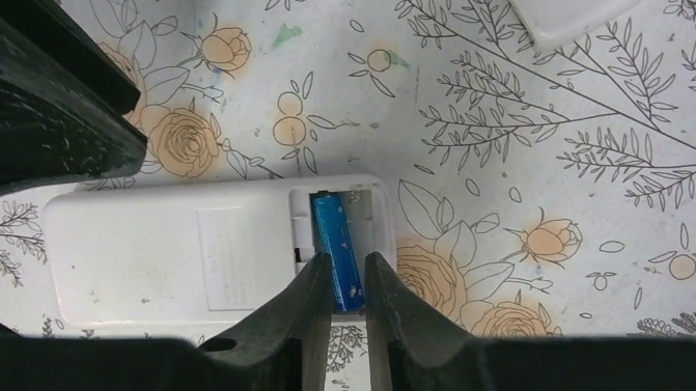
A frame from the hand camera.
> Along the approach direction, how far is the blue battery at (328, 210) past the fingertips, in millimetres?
19
